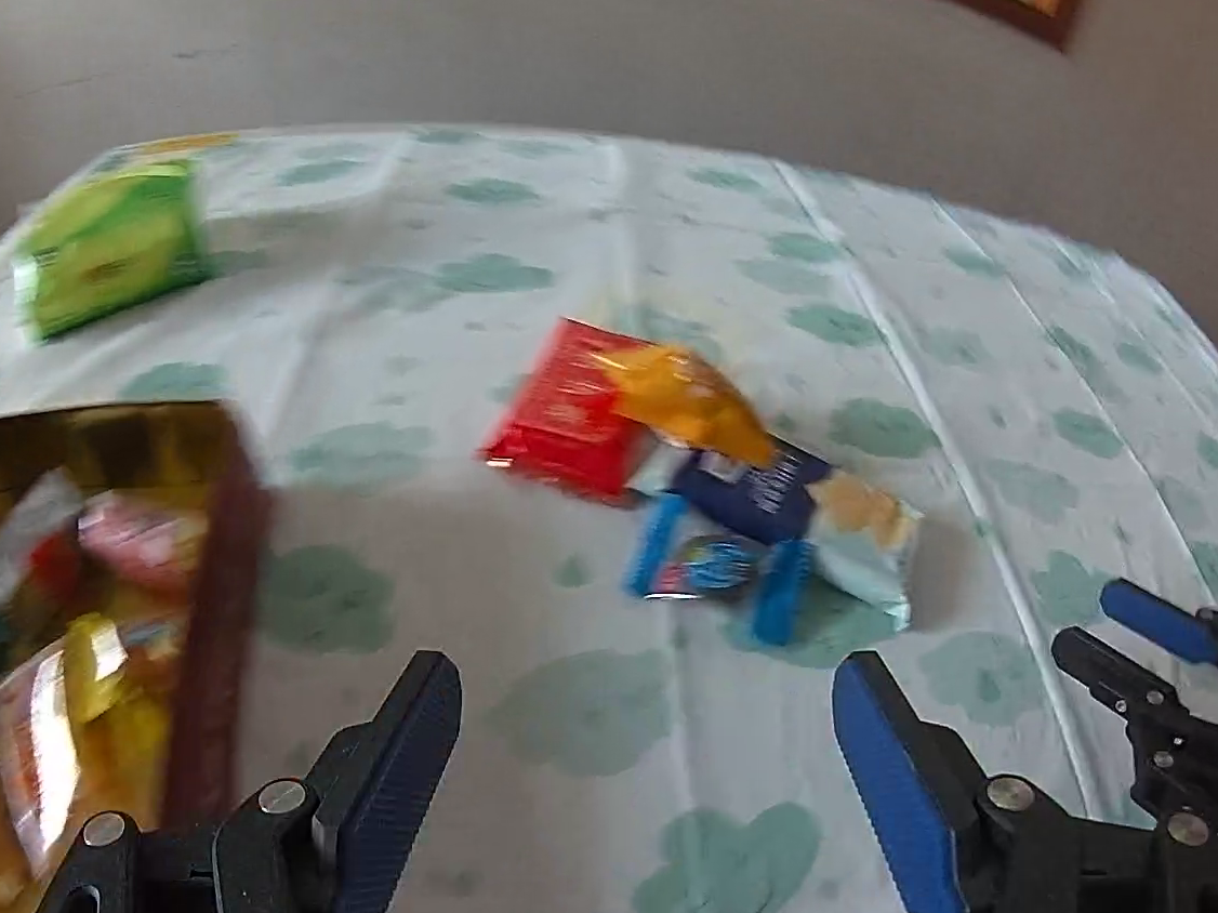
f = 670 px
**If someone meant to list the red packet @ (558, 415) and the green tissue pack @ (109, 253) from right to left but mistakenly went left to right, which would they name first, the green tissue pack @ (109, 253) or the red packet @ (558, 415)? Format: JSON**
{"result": "the green tissue pack"}

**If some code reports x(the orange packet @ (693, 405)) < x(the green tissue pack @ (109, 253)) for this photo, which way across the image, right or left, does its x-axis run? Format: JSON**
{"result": "left"}

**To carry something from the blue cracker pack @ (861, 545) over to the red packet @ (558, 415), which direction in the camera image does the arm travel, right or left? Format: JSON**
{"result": "left"}

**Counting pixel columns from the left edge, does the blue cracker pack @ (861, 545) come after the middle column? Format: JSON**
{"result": "yes"}

